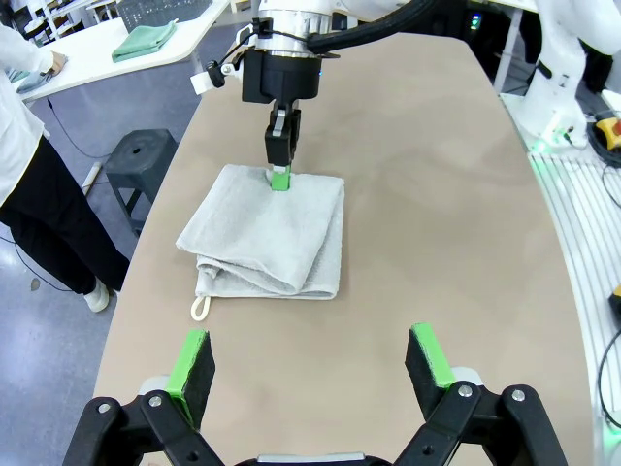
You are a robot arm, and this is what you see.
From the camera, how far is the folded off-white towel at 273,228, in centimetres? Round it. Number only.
43
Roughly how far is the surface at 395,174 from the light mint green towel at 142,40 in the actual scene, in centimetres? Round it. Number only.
86
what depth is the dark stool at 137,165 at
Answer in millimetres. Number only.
1255
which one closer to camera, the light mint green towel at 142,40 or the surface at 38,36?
light mint green towel at 142,40
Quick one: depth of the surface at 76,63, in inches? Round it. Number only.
36
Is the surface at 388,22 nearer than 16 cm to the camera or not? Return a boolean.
False
